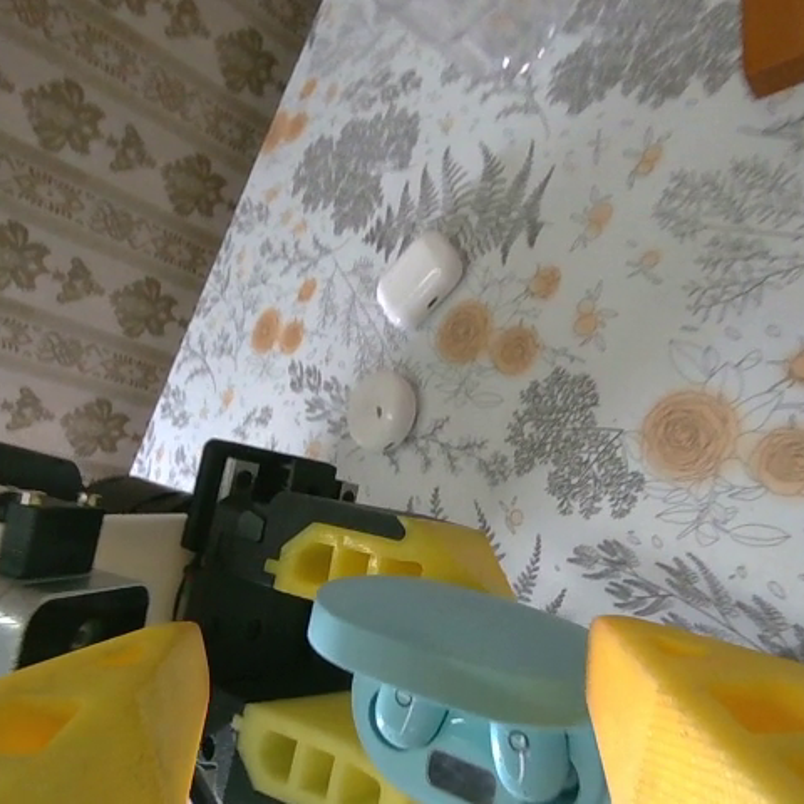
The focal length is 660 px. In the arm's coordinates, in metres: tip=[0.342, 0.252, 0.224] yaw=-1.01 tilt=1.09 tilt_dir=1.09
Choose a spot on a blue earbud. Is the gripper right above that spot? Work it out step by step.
Blue earbud: at (407, 719)
Spot straight below the gripper: (483, 656)
Gap right in the picture ≈ -0.037 m
Gap up in the picture ≈ -0.010 m
Picture right, in the arm's axes = (cos(yaw), sin(yaw)) = (cos(-1.01), sin(-1.01)) = (0.532, -0.847)
Picture up, in the arm's axes = (-sin(yaw), cos(yaw)) = (0.847, 0.532)
Move = gap right × picture right + gap up × picture up = -0.037 × (0.532, -0.847) + (-0.010) × (0.847, 0.532) = (-0.028, 0.026) m
Target = tip + move = (0.342, 0.252) + (-0.028, 0.026) = (0.314, 0.278) m
Distance to move = √((-0.028)² + 0.026²) = 0.038 m
Lined up (within 0.02 m)? 0.038 ≥ 0.02, so no
